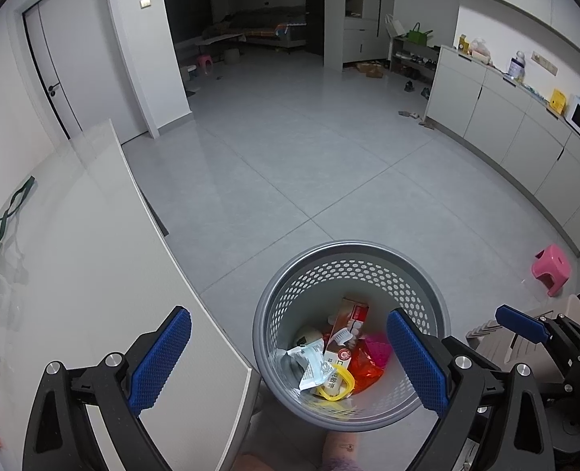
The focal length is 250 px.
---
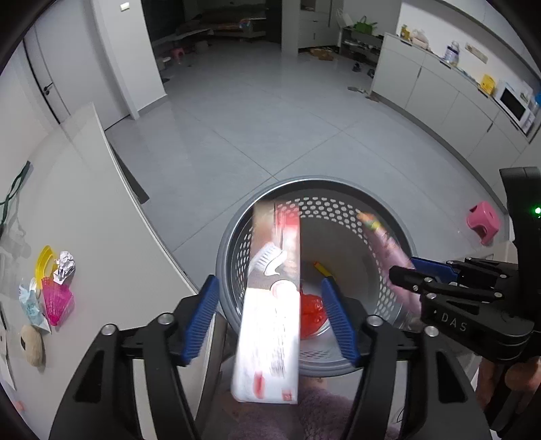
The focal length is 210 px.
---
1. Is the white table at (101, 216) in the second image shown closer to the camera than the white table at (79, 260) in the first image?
Yes.
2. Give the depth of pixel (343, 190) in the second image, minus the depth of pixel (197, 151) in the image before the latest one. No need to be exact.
-1.5 m.
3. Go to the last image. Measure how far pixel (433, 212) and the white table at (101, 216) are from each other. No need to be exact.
1.6 m.
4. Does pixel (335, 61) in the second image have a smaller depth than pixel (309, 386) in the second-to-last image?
No.
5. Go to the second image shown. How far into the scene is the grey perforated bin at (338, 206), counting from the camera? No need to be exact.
0.3 m.
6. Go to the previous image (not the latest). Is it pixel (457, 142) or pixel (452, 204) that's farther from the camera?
Pixel (457, 142).
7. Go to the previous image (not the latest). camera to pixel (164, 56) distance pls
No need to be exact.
1.5 m.
